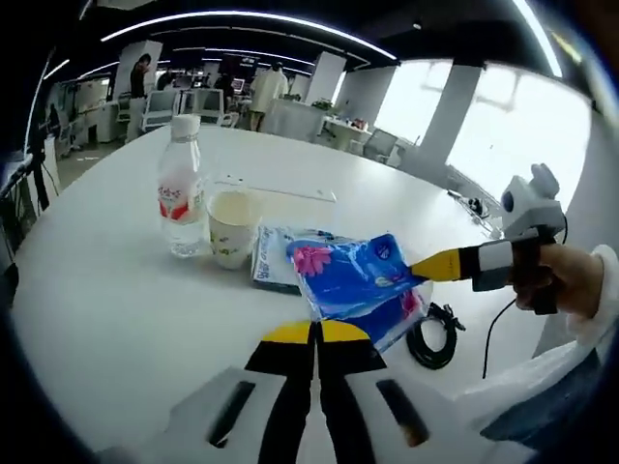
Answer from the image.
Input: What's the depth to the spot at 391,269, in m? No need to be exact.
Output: approximately 0.17 m
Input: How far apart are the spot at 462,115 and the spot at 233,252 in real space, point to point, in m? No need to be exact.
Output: approximately 3.07 m
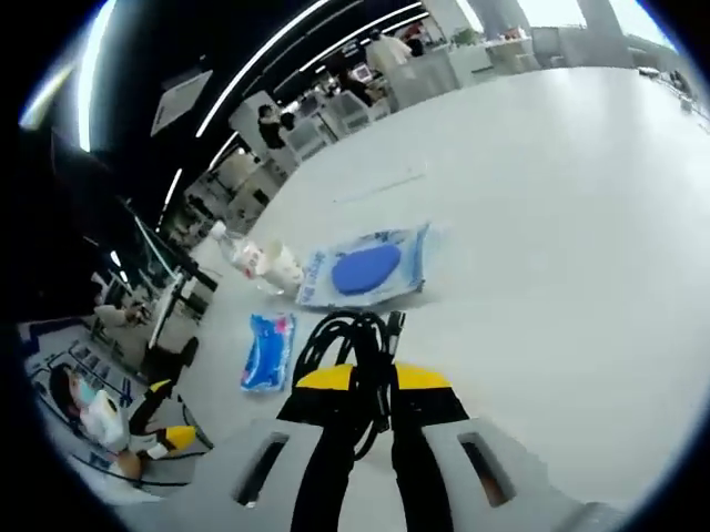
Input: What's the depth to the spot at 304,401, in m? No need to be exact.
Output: approximately 0.07 m
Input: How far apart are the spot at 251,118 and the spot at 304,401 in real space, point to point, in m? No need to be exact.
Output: approximately 5.93 m
